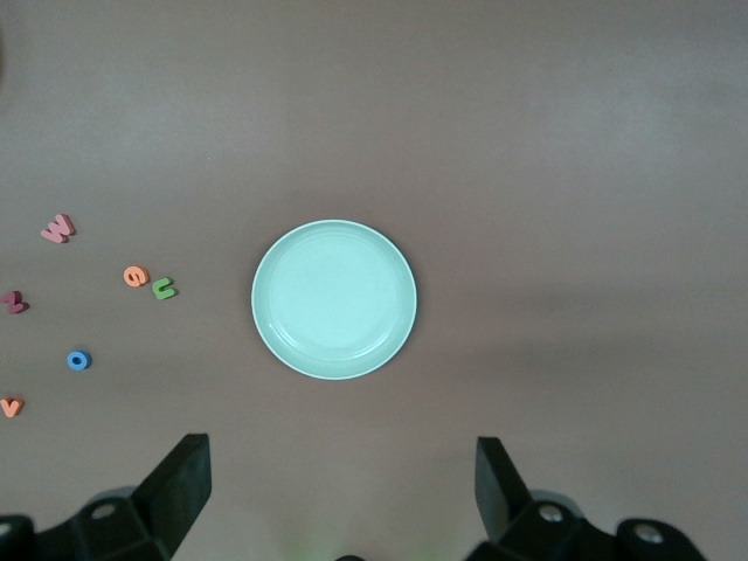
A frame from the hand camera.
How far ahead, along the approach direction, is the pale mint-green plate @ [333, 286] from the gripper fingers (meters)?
Approx. 0.40 meters.
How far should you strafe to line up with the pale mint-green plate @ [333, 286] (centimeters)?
Left by 4 centimeters.
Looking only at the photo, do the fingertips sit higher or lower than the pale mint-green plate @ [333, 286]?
Lower.
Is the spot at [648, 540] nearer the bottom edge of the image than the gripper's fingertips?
Yes.
